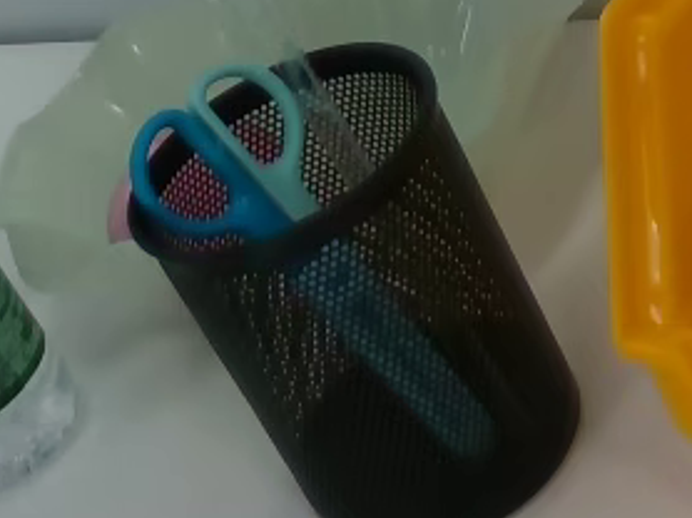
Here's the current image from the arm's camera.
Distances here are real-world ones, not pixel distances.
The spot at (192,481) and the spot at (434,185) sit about 6 in from each other.
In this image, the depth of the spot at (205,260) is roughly 14 in.
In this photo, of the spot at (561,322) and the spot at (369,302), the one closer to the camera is the spot at (369,302).
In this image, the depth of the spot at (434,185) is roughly 14 in.
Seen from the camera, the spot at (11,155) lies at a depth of 22 in.
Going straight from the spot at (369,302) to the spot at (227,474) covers 5 in.
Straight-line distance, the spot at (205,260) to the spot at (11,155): 9 in.
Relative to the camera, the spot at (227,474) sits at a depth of 18 in.
